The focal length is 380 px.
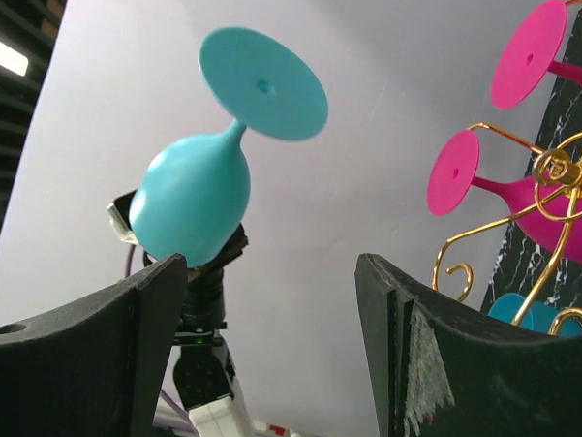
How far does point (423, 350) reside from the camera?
0.08m

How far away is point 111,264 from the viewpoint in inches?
29.12

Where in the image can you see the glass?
(192, 200)

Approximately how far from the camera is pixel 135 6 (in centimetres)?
69.9

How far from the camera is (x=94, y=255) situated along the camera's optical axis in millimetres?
736

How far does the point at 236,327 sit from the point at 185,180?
57.8 cm

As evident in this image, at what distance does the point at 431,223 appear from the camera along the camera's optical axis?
77.9 centimetres

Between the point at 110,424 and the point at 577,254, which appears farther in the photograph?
the point at 577,254

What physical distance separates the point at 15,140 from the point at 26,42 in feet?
2.04

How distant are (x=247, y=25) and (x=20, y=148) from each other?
2463 millimetres

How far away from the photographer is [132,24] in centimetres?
70.2

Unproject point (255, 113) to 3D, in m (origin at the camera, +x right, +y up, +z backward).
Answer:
(-0.017, 0.051, -0.184)

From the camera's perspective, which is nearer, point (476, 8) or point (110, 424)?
point (110, 424)

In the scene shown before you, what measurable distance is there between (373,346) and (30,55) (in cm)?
282.3

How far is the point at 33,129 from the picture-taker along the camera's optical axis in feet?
2.32

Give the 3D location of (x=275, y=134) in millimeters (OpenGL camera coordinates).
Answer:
(-8, 42, -189)

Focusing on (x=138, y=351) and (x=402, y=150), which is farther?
(x=402, y=150)

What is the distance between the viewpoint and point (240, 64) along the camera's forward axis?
18.8cm
